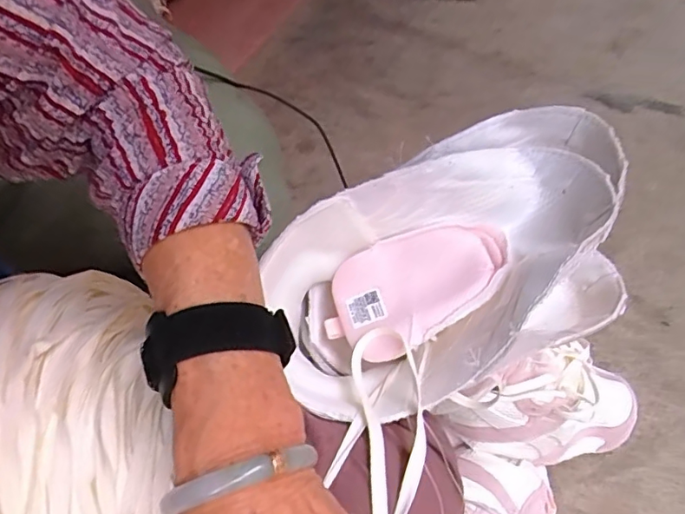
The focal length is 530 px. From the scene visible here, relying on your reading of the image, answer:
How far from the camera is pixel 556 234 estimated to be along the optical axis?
34.0 centimetres

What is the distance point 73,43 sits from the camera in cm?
23.2

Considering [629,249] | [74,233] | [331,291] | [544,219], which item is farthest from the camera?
[629,249]

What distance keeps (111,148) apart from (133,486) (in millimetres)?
173

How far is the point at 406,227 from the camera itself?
38.9 centimetres

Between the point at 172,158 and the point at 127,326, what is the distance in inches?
5.61

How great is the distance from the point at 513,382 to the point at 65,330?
1.224ft

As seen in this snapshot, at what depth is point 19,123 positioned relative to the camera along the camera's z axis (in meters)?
0.24

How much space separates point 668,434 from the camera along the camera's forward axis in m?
0.71

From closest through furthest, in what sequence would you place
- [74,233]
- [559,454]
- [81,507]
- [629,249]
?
[81,507] → [559,454] → [74,233] → [629,249]

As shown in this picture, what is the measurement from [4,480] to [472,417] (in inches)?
14.80

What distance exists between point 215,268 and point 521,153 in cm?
22.9

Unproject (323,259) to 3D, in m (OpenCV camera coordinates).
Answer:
(-0.014, 0.002, 0.398)

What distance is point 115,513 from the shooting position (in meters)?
0.27

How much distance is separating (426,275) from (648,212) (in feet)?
2.65

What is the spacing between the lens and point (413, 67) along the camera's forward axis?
51.29 inches

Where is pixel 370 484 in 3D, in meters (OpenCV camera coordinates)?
(0.015, 0.121, 0.286)

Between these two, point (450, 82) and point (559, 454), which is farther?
point (450, 82)

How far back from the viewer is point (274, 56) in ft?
4.44

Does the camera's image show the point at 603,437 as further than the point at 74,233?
No

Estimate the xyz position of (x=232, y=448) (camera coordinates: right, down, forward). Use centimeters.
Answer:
(-4.3, 7.5, 20.8)

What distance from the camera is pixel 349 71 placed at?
1247 mm

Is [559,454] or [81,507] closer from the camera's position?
[81,507]
